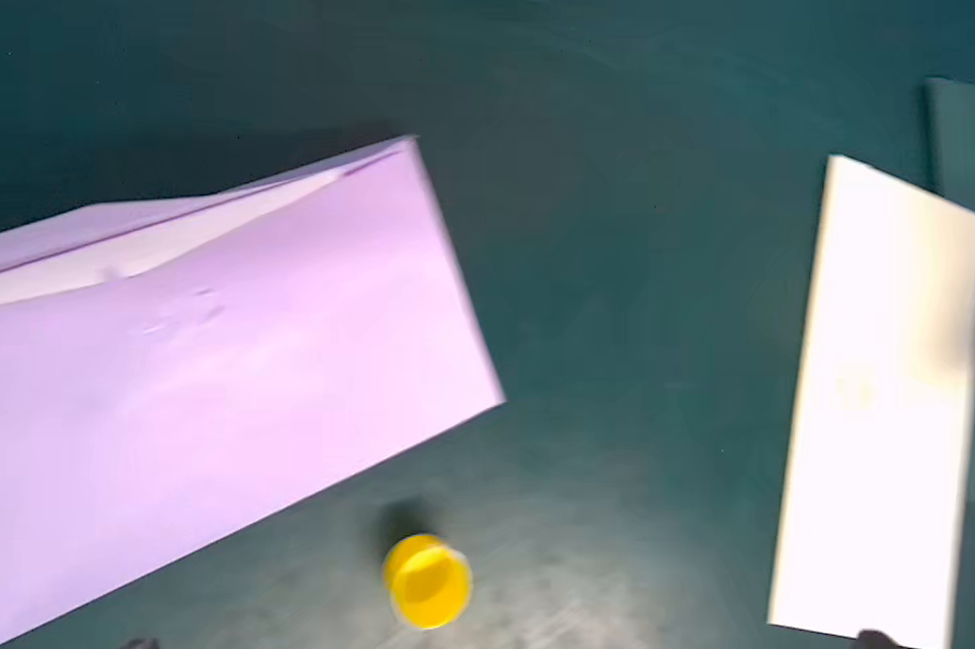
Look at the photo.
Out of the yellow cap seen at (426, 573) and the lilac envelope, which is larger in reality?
the lilac envelope

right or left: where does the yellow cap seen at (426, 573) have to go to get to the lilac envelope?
left

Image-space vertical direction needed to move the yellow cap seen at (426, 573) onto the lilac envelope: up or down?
up

